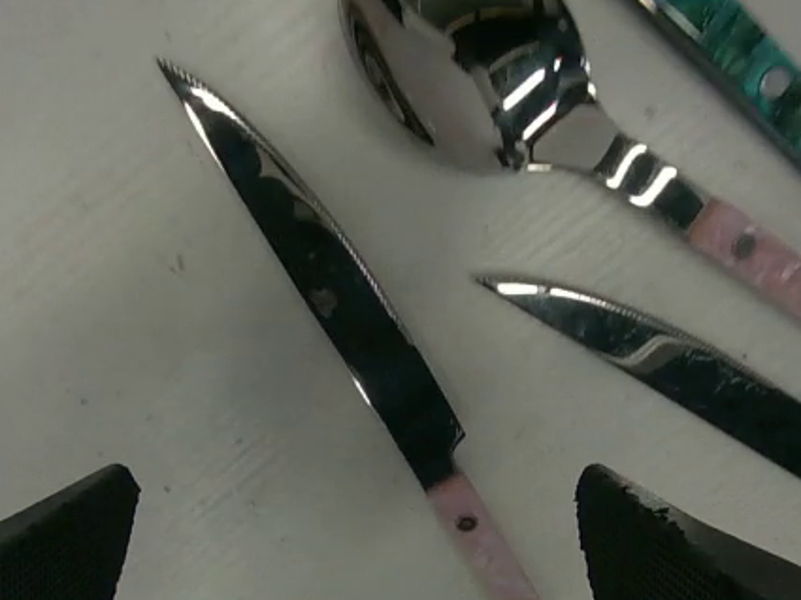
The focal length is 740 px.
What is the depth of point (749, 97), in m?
0.163
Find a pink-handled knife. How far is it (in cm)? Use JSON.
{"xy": [389, 372], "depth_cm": 18.7}
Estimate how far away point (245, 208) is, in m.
0.172
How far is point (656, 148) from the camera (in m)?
0.173
